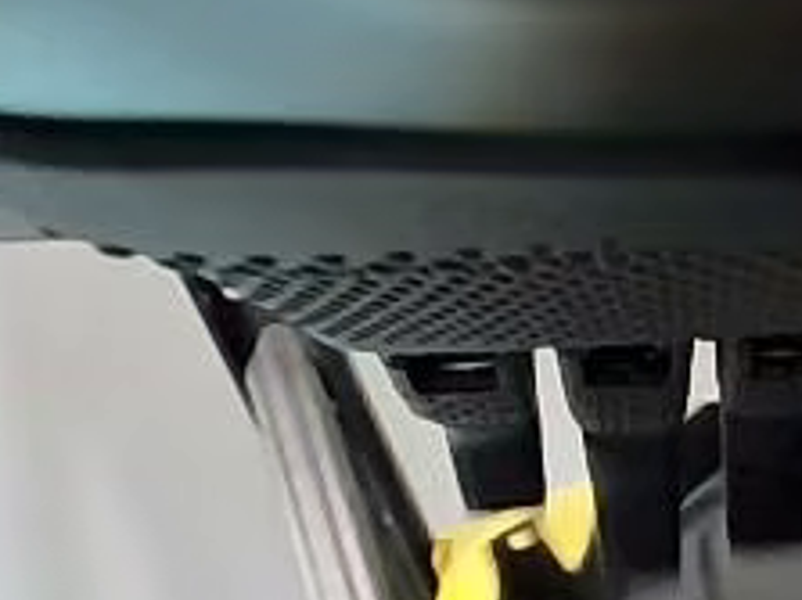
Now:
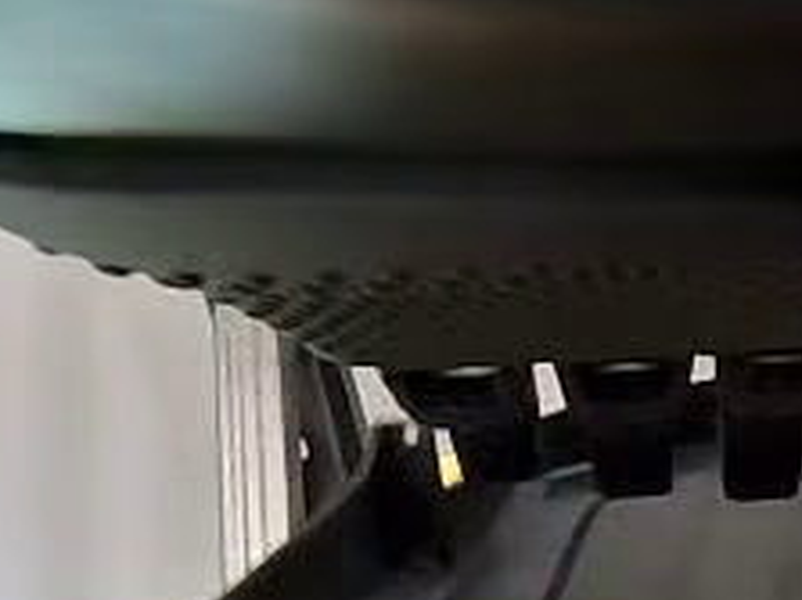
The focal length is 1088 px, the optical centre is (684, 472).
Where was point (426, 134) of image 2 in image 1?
on the gripper
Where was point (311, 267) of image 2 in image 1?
on the gripper
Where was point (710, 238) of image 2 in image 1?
on the gripper
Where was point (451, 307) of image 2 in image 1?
on the gripper
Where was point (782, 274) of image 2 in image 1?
on the gripper
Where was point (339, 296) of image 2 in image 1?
on the gripper
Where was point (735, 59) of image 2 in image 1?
on the gripper
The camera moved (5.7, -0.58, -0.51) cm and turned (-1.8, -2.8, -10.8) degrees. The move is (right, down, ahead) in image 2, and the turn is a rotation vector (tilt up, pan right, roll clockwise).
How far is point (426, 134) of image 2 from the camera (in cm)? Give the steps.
Match in image 1: it moves with the camera, so can't triangulate
Depth by eye ~ 5.9 cm
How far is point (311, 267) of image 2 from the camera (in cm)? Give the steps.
Match in image 1: it moves with the camera, so can't triangulate
Depth by eye ~ 7.1 cm
